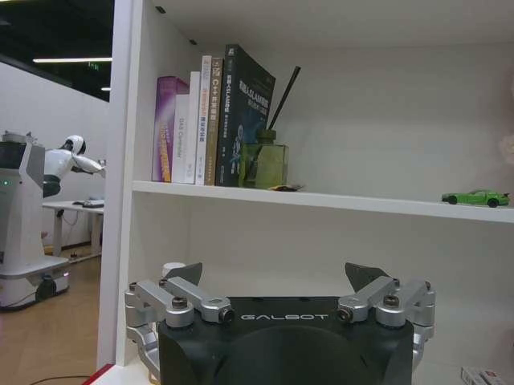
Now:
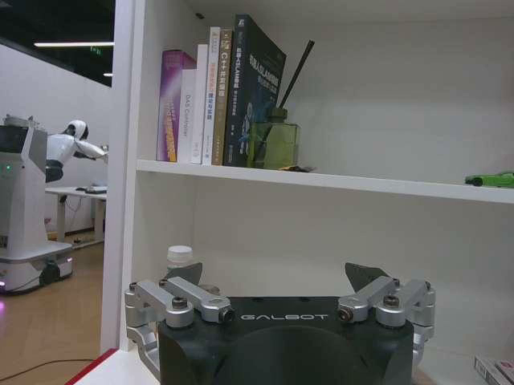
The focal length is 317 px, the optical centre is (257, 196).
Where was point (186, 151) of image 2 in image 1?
[180, 171]
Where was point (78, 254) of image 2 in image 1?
[74, 269]
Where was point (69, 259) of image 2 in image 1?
[65, 274]
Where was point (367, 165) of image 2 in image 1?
[354, 182]
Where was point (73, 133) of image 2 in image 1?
[71, 148]
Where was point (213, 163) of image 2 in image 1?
[205, 183]
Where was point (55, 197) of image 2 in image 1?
[52, 212]
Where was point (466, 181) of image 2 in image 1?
[442, 199]
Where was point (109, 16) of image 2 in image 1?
[107, 33]
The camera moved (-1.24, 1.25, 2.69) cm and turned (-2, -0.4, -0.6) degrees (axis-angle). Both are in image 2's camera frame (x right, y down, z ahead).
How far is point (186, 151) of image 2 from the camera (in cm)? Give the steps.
In image 1: (180, 171)
Lens distortion: small
With the camera's turn undone = (180, 171) rotated by (2, 0.4, 0.6) degrees = (182, 159)
Disparity in y = 159 - 151 = 8 px, too small to triangulate
Depth ≈ 57.0 cm
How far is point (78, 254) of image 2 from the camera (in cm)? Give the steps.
In image 1: (74, 269)
Lens distortion: small
With the camera's turn undone = (74, 269) rotated by (2, 0.4, 0.6) degrees = (78, 255)
Disparity in y = 255 - 254 = 1 px, too small to triangulate
Depth ≈ 337.2 cm
